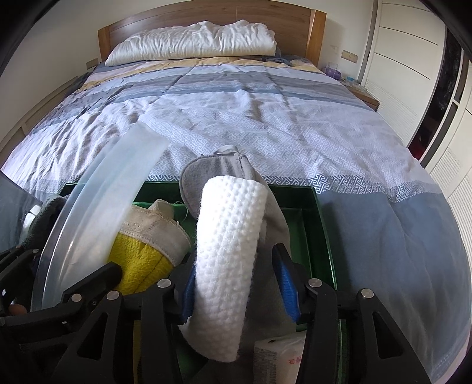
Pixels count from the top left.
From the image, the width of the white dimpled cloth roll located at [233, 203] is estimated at 3 cm.
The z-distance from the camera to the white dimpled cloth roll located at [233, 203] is 10 cm.
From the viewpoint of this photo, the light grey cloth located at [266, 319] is 10 cm away.
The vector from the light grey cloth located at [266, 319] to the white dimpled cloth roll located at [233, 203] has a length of 7 cm.
